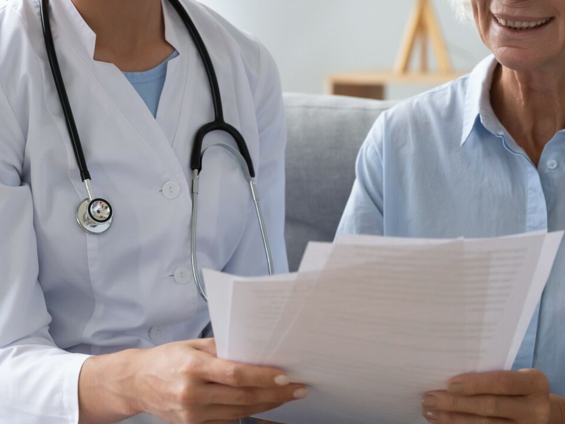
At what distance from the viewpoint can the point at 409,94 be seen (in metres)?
4.62

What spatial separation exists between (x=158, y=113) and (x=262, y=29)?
354 centimetres

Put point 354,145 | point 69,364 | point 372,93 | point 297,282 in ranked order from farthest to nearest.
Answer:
1. point 372,93
2. point 354,145
3. point 69,364
4. point 297,282

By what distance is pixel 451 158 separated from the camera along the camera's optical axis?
1.50 metres

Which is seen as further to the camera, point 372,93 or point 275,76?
point 372,93

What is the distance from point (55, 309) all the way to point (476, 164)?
1.93 ft

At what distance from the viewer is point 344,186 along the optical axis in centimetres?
185

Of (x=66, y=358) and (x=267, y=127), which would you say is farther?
(x=267, y=127)

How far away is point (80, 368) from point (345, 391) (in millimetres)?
288

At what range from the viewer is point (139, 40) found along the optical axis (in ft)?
4.56

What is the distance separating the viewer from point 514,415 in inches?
44.0

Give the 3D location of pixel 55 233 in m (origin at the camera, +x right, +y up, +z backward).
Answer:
(-0.26, -0.02, -1.27)

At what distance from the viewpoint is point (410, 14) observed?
15.1 ft

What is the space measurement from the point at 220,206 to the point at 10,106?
0.29m

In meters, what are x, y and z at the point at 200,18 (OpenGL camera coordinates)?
(-0.11, 0.26, -1.47)

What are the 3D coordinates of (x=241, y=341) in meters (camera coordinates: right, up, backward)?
(-0.04, -0.12, -1.02)

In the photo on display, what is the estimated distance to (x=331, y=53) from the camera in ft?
15.6

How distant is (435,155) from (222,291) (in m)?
0.61

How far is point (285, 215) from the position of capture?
6.16 ft

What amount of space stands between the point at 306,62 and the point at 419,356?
12.6 feet

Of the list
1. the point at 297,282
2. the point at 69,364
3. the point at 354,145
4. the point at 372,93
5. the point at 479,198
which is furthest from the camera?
the point at 372,93

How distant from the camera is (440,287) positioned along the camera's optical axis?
951mm

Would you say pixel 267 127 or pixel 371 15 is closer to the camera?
pixel 267 127
